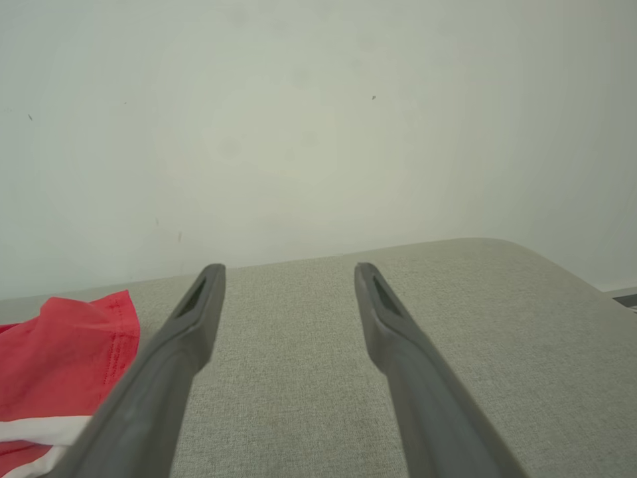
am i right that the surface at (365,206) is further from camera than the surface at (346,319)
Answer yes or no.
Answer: Yes.
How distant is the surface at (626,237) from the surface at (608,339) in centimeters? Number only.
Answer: 61.0
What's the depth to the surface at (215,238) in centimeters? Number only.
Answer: 59.5
